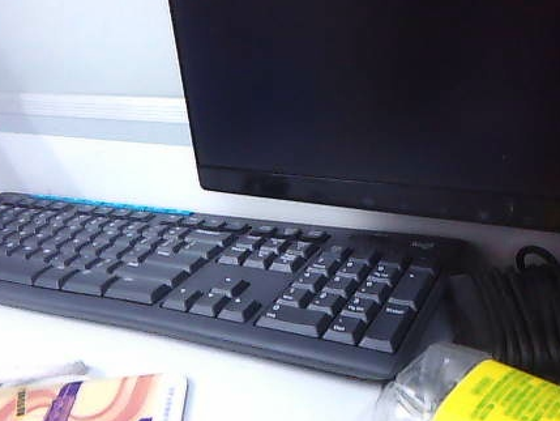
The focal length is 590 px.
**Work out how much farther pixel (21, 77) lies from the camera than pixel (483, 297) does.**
Approximately 25.0 centimetres.

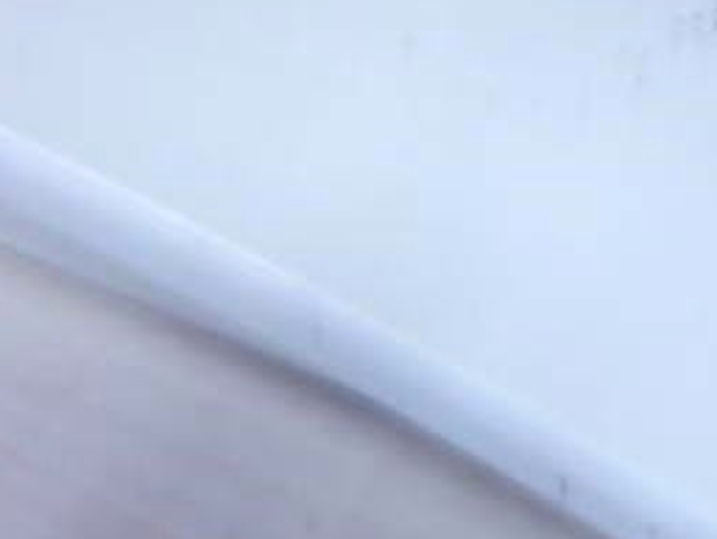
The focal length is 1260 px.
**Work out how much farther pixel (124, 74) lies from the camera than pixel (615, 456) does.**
Approximately 5.0 centimetres.

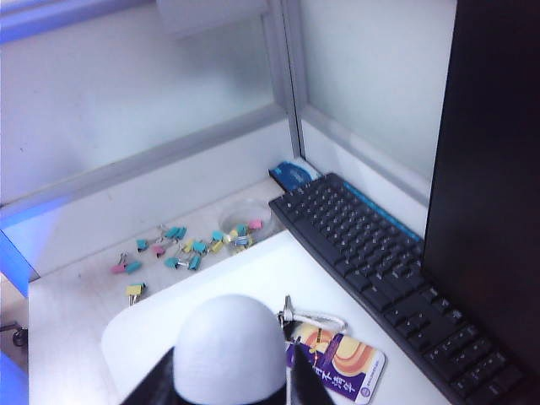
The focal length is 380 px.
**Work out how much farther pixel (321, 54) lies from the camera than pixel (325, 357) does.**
Approximately 17.8 centimetres.

